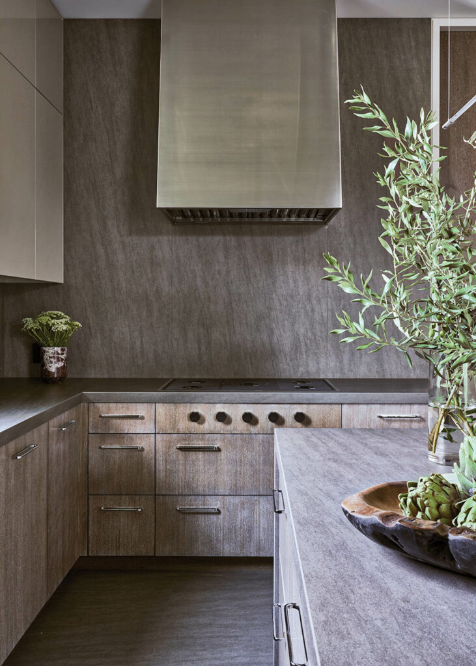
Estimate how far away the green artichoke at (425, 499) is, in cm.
83.3
